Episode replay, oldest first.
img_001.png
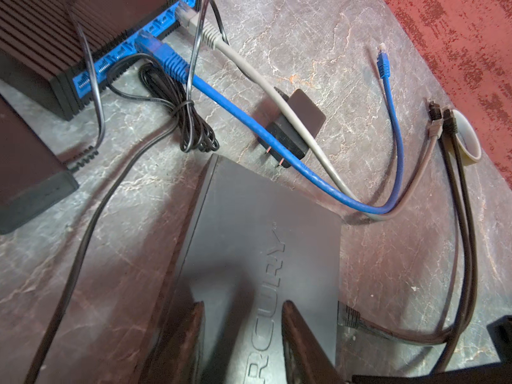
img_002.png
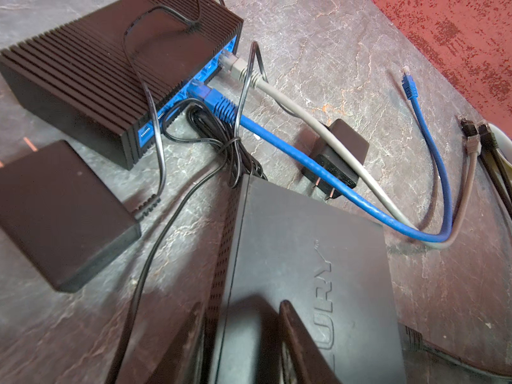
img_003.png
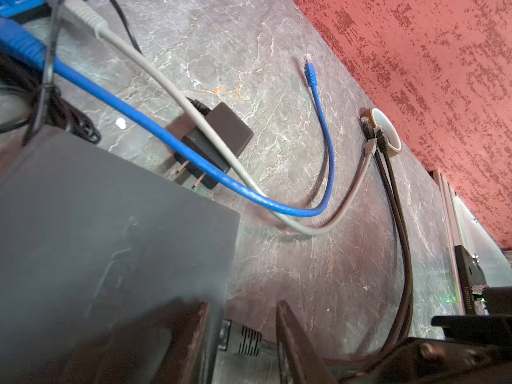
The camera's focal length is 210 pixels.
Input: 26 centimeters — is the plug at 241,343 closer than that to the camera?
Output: Yes
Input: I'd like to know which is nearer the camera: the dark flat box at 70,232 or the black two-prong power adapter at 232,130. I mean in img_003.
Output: The dark flat box
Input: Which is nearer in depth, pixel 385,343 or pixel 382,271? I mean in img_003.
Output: Pixel 385,343
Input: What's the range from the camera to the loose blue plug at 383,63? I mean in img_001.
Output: About 29.1 centimeters
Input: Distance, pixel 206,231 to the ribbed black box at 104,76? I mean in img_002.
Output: About 9.2 centimeters
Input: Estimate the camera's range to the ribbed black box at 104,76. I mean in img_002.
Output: About 10.4 centimeters
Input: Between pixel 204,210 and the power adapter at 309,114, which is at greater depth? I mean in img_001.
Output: The power adapter at 309,114
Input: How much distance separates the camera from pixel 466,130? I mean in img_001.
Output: About 37.5 centimeters
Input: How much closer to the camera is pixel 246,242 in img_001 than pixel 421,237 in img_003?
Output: 22.7 centimeters
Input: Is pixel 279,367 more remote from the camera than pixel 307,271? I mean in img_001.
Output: No
